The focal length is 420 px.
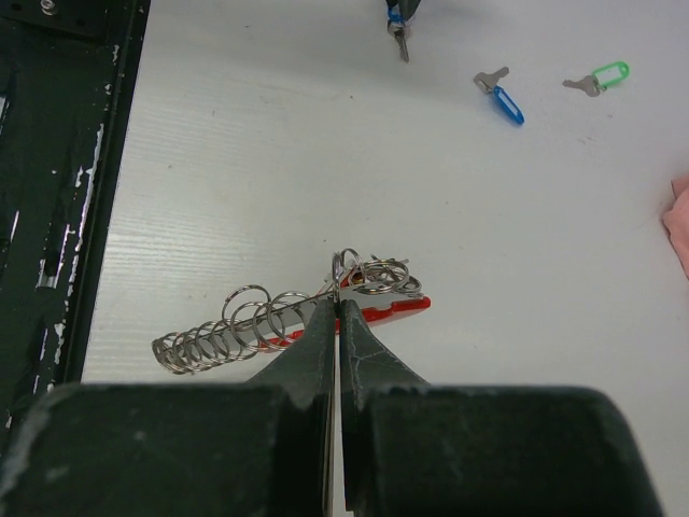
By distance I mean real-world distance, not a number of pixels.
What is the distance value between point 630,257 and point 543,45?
0.257 m

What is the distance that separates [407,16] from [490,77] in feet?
0.347

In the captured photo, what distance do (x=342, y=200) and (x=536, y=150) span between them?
226 mm

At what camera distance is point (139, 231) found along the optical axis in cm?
29.2

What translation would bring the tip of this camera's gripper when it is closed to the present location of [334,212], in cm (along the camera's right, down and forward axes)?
(-0.6, -5.5, 19.1)

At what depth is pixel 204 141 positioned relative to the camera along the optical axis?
1.057 feet

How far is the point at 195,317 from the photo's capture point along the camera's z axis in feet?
0.946

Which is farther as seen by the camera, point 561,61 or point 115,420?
point 561,61

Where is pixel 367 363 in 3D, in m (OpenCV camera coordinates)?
(0.005, 0.022, 0.089)

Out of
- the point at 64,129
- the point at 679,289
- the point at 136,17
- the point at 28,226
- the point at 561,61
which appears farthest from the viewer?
the point at 561,61

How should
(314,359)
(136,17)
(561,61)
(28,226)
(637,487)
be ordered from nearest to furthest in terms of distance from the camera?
(637,487), (314,359), (28,226), (136,17), (561,61)

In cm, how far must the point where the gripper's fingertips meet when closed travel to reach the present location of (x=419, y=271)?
21.2

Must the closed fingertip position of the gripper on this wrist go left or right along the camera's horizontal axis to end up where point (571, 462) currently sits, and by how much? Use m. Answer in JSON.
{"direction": "right", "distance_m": 0.018}

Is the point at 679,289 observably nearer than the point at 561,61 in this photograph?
Yes

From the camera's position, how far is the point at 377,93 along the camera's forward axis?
385mm

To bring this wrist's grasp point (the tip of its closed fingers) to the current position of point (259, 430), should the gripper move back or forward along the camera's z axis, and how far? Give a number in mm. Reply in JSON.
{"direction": "back", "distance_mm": 117}

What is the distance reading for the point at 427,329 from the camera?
0.341m

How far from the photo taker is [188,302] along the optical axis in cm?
29.0

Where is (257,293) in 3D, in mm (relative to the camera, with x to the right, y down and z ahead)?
(-63, 24, 306)

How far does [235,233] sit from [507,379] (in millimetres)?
253

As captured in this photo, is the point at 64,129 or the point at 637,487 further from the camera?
the point at 64,129

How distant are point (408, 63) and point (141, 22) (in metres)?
0.236

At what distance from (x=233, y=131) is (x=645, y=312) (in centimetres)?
43.1

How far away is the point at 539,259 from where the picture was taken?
0.396 meters

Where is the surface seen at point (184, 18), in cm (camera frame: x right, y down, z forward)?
(-13.2, -19.9, 34.4)

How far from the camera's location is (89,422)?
3.2cm

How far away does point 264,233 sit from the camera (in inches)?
12.55
